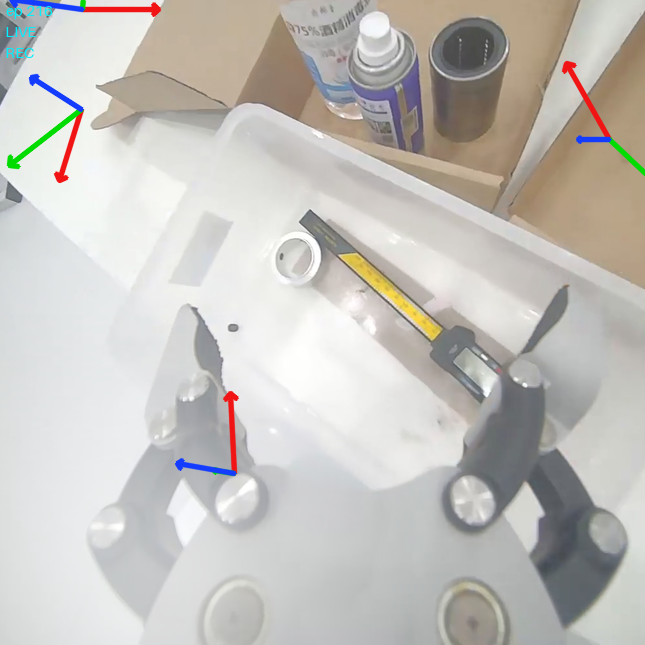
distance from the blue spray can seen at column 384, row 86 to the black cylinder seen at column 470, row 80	2.2 in
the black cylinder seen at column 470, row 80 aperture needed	1.8 in
